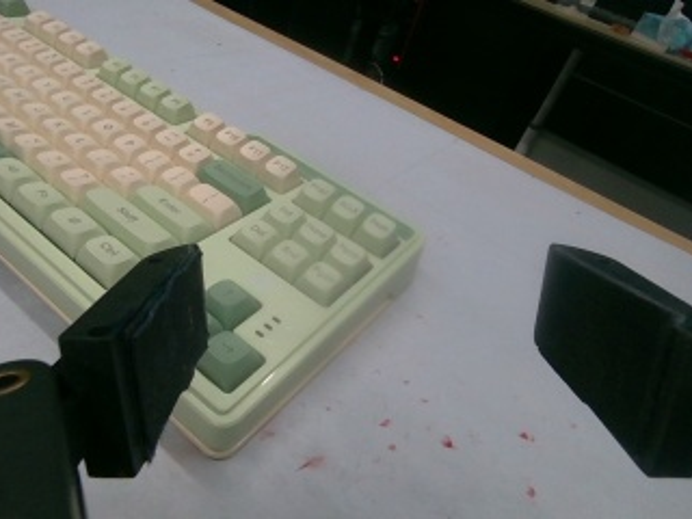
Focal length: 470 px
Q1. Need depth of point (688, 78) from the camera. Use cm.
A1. 107.5 cm.

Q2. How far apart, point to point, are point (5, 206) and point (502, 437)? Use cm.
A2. 23.9 cm.

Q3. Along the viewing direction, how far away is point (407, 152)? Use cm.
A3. 40.9 cm.

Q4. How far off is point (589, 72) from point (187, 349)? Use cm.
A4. 168.3 cm.

